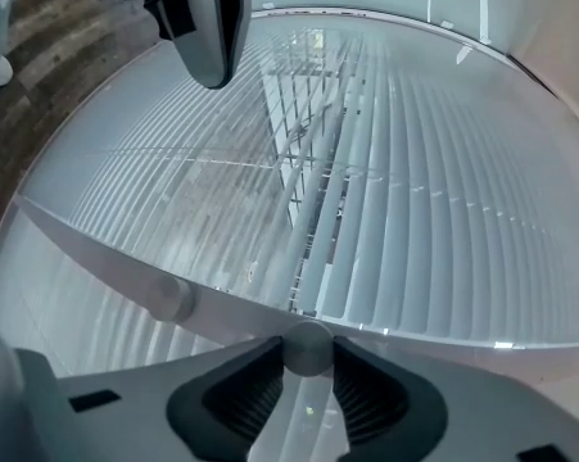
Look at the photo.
- Locate a small round grey metal knob and estimate the distance from the camera (inches). It may not be in the frame, in which case answer 'not visible'.
- 307,348, 4.2 inches
- Give the depth of the spot at 328,86 relative to the camera.
- 12.1 inches
- I want to know how far the spot at 399,250 is from the camera.
- 6.3 inches
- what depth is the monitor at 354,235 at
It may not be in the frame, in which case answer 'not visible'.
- not visible
